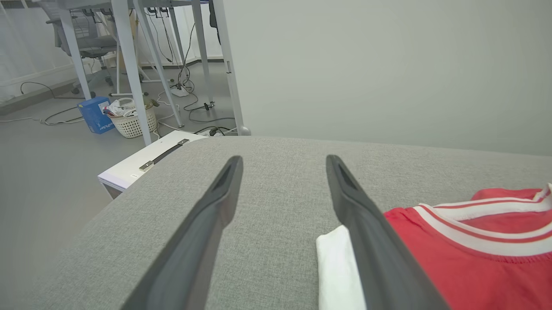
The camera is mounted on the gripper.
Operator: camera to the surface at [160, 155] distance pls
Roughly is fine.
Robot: Its depth is about 0.73m.
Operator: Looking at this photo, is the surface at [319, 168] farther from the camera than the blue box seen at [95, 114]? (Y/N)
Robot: N
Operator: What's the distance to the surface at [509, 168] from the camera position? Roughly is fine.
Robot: Depth: 0.29m.
